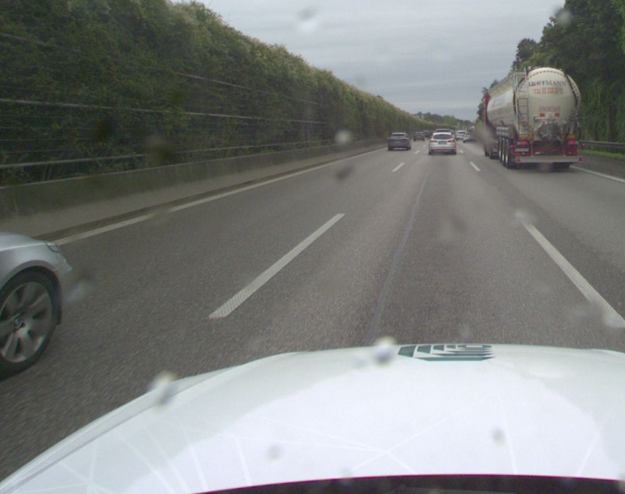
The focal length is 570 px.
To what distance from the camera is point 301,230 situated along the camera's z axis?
9.10 meters

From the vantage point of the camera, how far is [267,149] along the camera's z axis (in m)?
20.8

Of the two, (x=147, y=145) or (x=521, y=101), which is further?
(x=521, y=101)

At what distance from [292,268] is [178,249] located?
2.16 metres

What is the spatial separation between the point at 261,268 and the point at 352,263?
1007 millimetres

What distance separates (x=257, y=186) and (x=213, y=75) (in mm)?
3450

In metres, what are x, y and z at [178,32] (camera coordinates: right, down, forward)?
(-3.14, -5.03, 13.83)

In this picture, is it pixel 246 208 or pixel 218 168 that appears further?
pixel 218 168

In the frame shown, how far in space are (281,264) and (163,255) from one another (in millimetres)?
1667

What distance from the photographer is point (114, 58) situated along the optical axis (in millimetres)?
12212

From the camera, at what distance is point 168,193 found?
1339 cm

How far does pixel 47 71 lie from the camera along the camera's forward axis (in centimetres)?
1040

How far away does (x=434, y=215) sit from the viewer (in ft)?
33.5

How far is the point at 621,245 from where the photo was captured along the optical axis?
6750 mm

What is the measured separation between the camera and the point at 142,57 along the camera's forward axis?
12586 mm

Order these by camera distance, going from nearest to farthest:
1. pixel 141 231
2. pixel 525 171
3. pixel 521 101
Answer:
1. pixel 141 231
2. pixel 521 101
3. pixel 525 171

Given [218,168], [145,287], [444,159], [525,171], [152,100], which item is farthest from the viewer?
[444,159]

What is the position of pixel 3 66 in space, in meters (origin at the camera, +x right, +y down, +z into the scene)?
(-4.65, -2.81, 9.65)

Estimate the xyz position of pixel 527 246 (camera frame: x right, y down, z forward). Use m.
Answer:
(2.78, 0.04, 7.18)

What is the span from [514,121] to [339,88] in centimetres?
1597

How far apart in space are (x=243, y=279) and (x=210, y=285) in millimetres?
311

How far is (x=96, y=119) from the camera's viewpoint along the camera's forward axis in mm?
12028
